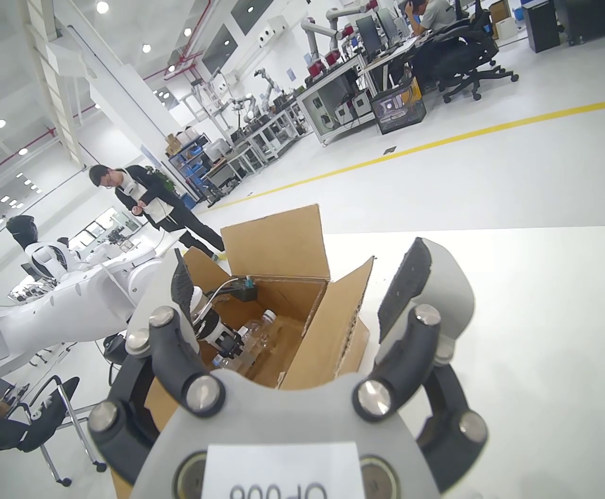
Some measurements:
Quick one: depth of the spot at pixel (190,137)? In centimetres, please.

About 484 centimetres.

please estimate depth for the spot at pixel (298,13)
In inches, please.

175 inches, roughly.

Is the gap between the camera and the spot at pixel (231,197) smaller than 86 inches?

No.

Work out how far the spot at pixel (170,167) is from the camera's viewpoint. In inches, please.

Roughly 187 inches from the viewpoint.

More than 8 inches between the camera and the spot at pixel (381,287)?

Yes.

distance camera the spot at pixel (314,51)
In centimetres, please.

Around 329 centimetres.

